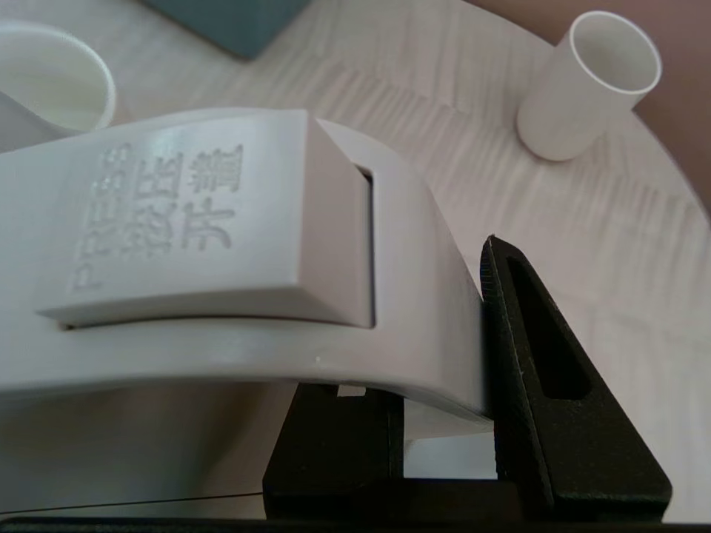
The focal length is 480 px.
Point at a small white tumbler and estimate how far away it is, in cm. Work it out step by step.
Position in the image: (590, 82)
Opposite edges: (547, 62), (620, 116)
Size in pixels = sqrt((620 - 547)^2 + (116 - 62)^2) = 91 px
Real size ≈ 6.9 cm
Distance = focal length * real size / size in pixels = 480 * 6.9 / 91 = 36.4 cm
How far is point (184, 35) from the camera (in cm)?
38.8
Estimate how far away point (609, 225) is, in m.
0.417
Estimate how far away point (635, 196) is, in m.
0.435
